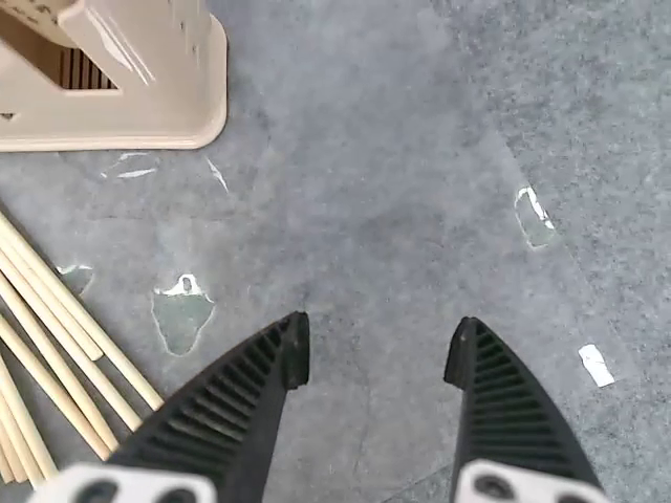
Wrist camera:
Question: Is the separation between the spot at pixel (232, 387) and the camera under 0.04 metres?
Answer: no

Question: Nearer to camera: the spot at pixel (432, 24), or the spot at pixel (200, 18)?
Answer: spot at pixel (200, 18)

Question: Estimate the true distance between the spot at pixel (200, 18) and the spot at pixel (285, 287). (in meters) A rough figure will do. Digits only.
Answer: 0.13

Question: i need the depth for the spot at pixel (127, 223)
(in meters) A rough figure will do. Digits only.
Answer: 0.23

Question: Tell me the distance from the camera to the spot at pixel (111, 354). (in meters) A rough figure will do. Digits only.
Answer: 0.22

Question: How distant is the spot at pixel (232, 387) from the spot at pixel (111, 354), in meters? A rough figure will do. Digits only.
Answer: 0.15

